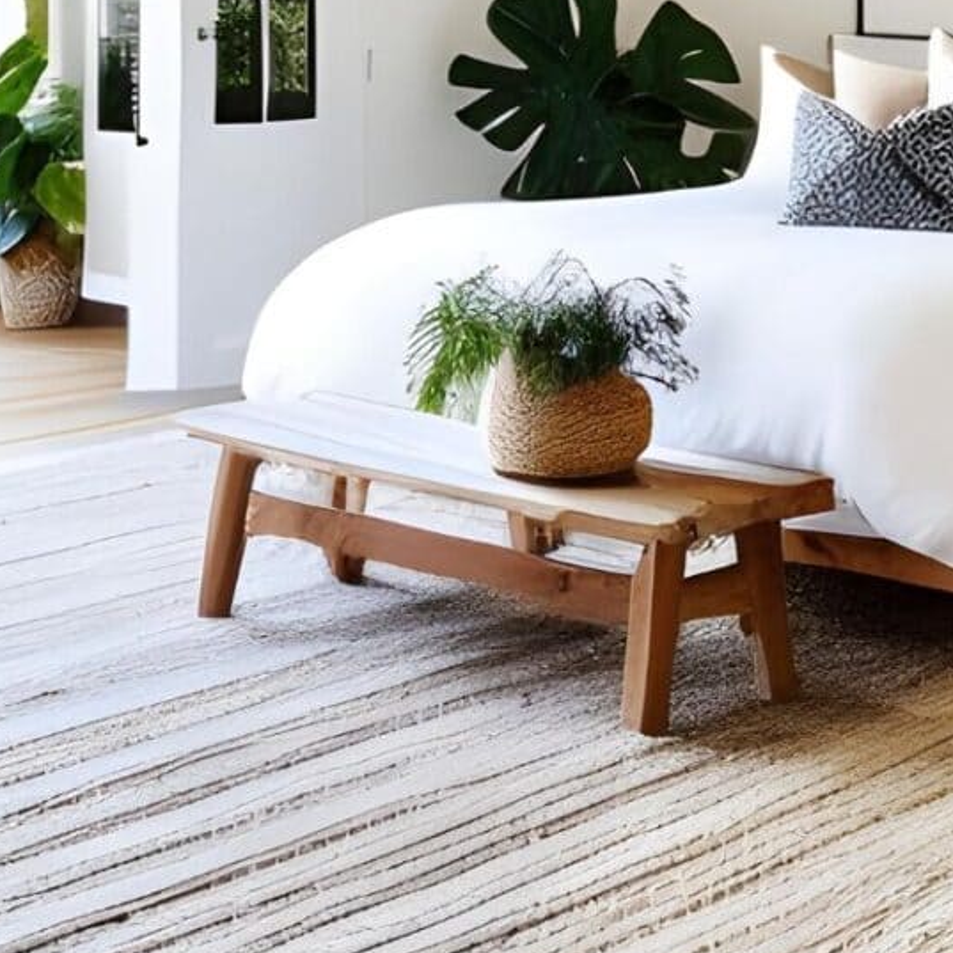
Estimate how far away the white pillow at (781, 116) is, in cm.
602.3
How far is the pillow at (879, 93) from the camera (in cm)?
566.8
